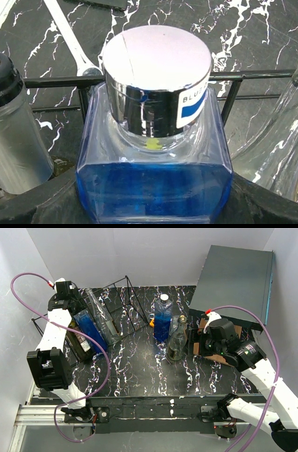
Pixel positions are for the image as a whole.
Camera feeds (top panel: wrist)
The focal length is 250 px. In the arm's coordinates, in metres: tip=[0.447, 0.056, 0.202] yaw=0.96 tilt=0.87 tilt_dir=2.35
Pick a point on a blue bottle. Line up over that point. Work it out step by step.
Blue bottle: pixel (154, 193)
Going straight down, the gripper lands at: (152, 161)
Gap right in the image ≈ -0.009 m
Gap up in the image ≈ -0.006 m
Image right, in the arm's axes = (cos(yaw), sin(yaw)) = (cos(0.96), sin(0.96)) = (0.574, 0.819)
Image up, in the arm's axes = (-sin(yaw), cos(yaw)) = (-0.819, 0.574)
Move = gap right * image right + gap up * image up = -0.009 * (0.574, 0.819) + (-0.006) * (-0.819, 0.574) = (0.000, -0.011) m
New position = tip + move = (0.447, 0.056) + (0.000, -0.011) = (0.447, 0.045) m
Distance to move = sqrt(0.000^2 + (-0.011)^2) = 0.011 m
Lined up already (within 0.02 m)? 0.011 < 0.02, so yes
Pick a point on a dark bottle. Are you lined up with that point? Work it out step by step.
Dark bottle: pixel (1, 129)
Going straight down, the gripper lands at: (152, 161)
Gap right in the image ≈ -0.071 m
Gap up in the image ≈ 0.019 m
Image right, in the arm's axes = (cos(yaw), sin(yaw)) = (cos(0.96), sin(0.96)) = (0.574, 0.819)
Image up, in the arm's axes = (-sin(yaw), cos(yaw)) = (-0.819, 0.574)
Move = gap right * image right + gap up * image up = -0.071 * (0.574, 0.819) + 0.019 * (-0.819, 0.574) = (-0.056, -0.047) m
New position = tip + move = (0.447, 0.056) + (-0.056, -0.047) = (0.391, 0.009) m
Distance to move = sqrt((-0.056)^2 + (-0.047)^2) = 0.073 m
Lined up (within 0.02 m)? 0.073 >= 0.02, so no
